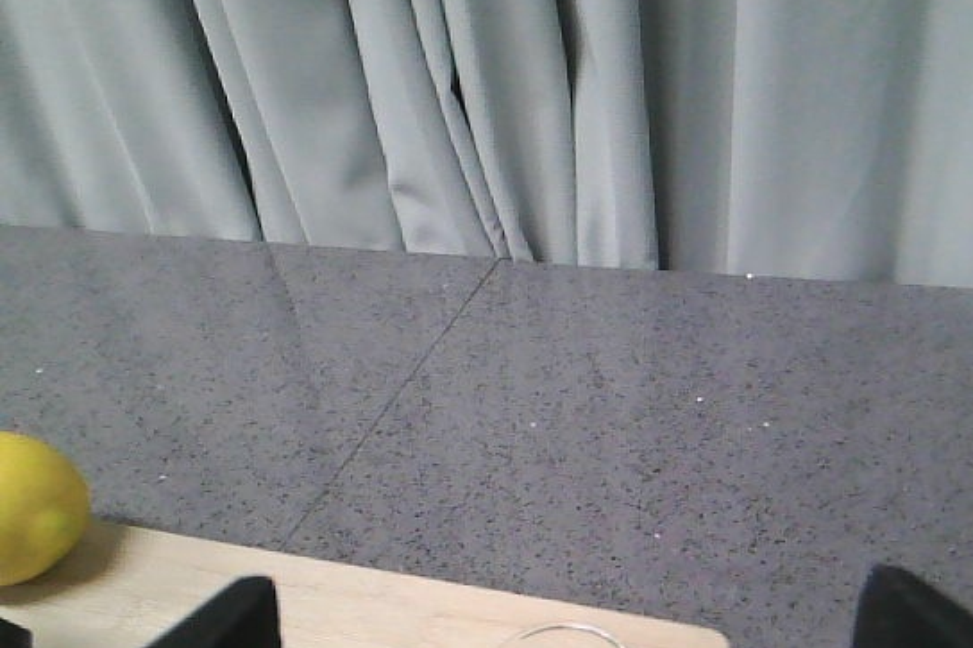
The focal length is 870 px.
If the arm reached for the image centre instead of the lemon, which way would it be off from the lemon, left or right?
Answer:
right
Which edge of the image, left or right, is the gripper closer to than the lemon is?
Answer:
right
